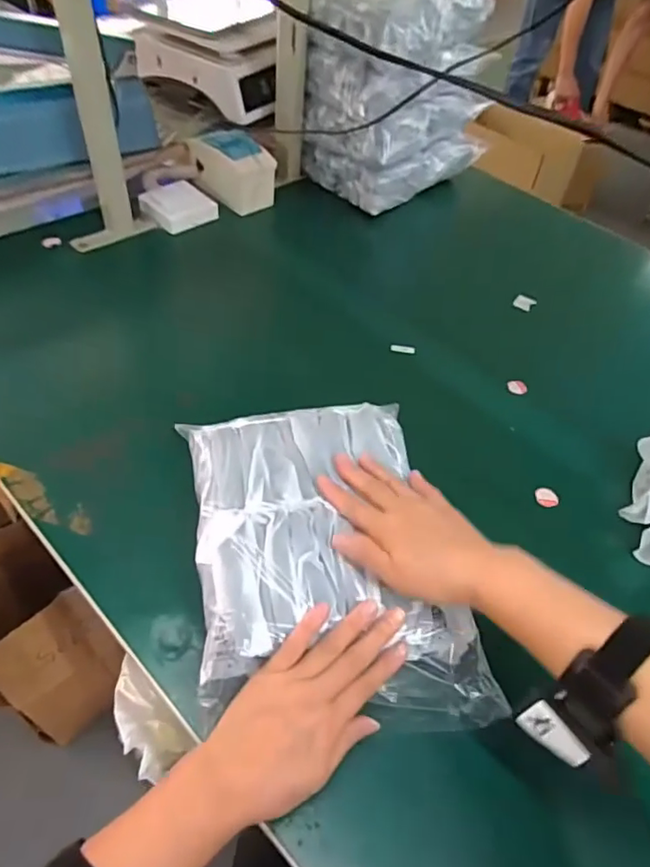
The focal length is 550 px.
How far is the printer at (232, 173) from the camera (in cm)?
85.3
